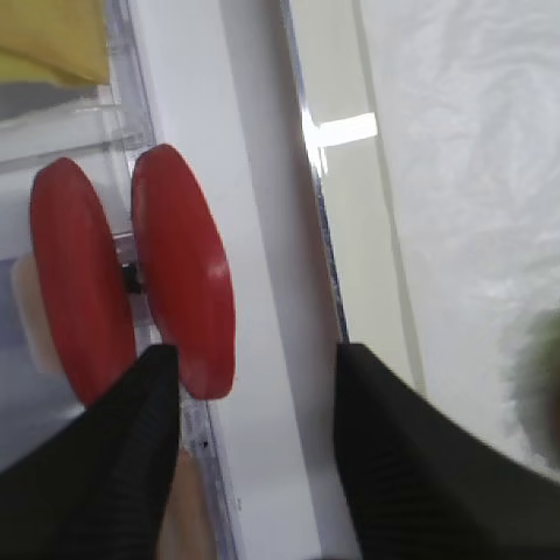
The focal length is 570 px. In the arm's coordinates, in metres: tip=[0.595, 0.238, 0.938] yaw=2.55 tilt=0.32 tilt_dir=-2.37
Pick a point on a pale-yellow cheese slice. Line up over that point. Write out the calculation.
Pale-yellow cheese slice: at (8, 40)
Spot straight below the gripper: (244, 339)
Offset right in the image ≈ -0.067 m
Offset up in the image ≈ 0.087 m
Image right, in the arm's axes = (cos(yaw), sin(yaw)) = (cos(2.55), sin(2.55)) = (-0.830, 0.558)
Image up, in the arm's axes = (-sin(yaw), cos(yaw)) = (-0.558, -0.830)
Move = offset right × image right + offset up × image up = -0.067 × (-0.830, 0.558) + 0.087 × (-0.558, -0.830) = (0.007, -0.110) m
Target = tip + move = (0.595, 0.238) + (0.007, -0.110) = (0.602, 0.128) m
Length of the move = √(0.007² + (-0.110)²) = 0.110 m
Lined up before moving (within 0.02 m)? 0.110 ≥ 0.02, so no
